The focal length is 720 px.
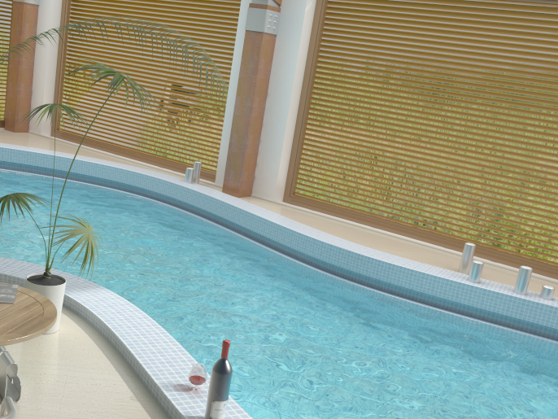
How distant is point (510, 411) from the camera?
509 centimetres

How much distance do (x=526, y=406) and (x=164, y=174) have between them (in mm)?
6364

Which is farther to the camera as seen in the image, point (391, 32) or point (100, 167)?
point (100, 167)

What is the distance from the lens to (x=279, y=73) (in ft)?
31.8

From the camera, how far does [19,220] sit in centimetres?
783

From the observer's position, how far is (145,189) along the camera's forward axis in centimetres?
1019

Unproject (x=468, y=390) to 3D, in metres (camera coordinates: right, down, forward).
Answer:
(1.38, 1.33, 5.31)

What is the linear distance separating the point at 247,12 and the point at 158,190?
8.72 ft

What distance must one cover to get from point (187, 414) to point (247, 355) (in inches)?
67.5

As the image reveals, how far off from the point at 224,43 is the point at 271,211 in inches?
116

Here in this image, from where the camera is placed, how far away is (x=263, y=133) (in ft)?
32.5

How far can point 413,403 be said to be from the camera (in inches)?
195

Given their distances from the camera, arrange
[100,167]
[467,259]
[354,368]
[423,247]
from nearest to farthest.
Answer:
1. [354,368]
2. [467,259]
3. [423,247]
4. [100,167]

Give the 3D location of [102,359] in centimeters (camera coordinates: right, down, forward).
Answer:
(-104, 88, 418)

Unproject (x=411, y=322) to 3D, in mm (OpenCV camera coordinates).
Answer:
(1205, 1035, 6641)

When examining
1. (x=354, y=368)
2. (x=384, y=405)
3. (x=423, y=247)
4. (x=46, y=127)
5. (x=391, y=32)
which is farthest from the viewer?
(x=46, y=127)

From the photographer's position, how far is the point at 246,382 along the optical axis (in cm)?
480

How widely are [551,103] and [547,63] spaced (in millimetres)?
452

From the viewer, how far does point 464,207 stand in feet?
54.8

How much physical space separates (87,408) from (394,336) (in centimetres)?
326

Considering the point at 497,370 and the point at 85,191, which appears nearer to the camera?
the point at 497,370

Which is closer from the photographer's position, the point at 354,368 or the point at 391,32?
the point at 354,368

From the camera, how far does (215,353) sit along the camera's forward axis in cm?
519
